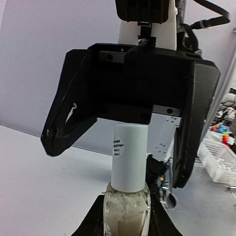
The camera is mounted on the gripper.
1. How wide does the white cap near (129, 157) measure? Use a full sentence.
The white cap near (129, 157) is roughly 16 mm across.
